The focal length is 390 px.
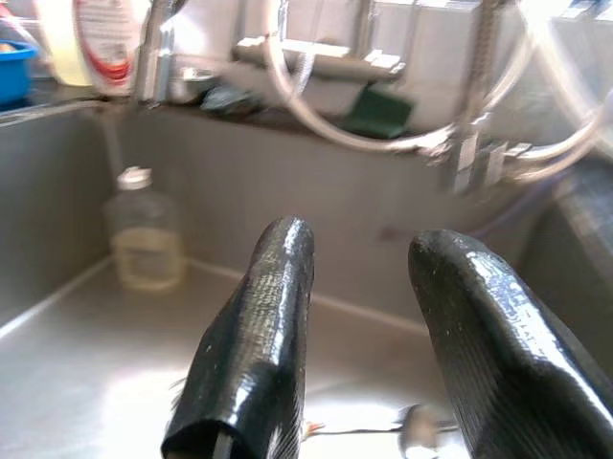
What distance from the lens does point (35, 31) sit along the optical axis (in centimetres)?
51.5

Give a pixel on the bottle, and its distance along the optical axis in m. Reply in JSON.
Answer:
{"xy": [145, 234], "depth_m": 0.491}

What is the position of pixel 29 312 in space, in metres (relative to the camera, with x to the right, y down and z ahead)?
(-0.342, 0.105, 0.465)

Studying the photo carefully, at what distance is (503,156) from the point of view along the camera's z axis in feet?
0.871

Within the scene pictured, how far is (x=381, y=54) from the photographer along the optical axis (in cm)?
39.4

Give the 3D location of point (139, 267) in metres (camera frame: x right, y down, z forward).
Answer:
(-0.231, 0.056, 0.519)

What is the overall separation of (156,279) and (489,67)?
462 millimetres

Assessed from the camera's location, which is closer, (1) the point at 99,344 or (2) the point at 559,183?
(2) the point at 559,183

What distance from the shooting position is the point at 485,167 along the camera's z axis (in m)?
0.265

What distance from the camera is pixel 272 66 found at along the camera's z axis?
1.298 ft

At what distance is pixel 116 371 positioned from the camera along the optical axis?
0.419 m

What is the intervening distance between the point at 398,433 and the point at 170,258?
1.131ft

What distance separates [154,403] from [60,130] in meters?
0.327

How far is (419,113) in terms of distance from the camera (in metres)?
0.433

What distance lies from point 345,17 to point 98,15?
28.8 cm

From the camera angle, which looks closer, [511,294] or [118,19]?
[511,294]

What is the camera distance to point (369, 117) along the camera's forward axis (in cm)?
42.1

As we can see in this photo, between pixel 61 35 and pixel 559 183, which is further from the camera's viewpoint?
pixel 61 35
